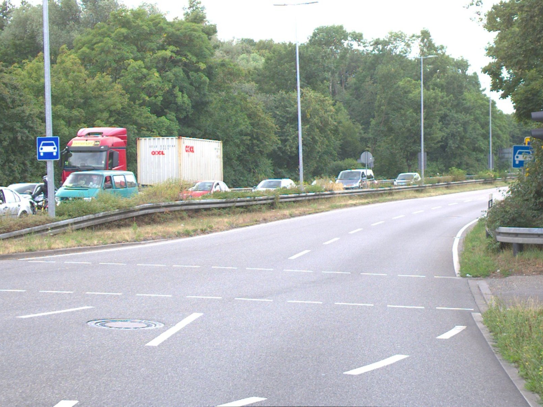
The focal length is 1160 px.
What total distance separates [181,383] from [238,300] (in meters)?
6.81

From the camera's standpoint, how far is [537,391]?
9064 mm

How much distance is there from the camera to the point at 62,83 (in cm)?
7361

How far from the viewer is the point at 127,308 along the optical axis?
14.6 meters

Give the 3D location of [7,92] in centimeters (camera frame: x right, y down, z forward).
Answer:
(-1416, -591, 6263)

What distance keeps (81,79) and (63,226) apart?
49.3 meters

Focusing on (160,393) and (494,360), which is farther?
(494,360)

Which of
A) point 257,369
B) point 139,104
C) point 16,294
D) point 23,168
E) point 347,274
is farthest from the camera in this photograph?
point 139,104

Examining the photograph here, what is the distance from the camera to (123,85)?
77.1 metres

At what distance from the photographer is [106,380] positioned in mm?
9325

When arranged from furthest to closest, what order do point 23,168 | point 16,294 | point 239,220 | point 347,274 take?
point 23,168 → point 239,220 → point 347,274 → point 16,294

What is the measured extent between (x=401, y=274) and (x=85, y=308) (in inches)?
332

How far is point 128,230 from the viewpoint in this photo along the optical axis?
107 ft

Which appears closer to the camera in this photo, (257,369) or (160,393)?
(160,393)

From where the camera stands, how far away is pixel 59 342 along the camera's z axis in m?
11.5

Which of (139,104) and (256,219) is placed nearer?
(256,219)

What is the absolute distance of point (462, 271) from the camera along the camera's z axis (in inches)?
902

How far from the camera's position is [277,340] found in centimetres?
1194

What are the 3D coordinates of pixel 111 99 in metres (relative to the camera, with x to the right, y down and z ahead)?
(-10.71, -6.96, 78.18)

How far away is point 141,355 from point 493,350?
11.8 ft

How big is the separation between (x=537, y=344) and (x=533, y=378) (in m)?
0.41

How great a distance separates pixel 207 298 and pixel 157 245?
38.4 ft

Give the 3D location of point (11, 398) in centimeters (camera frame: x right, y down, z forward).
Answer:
(-187, 140, 842)
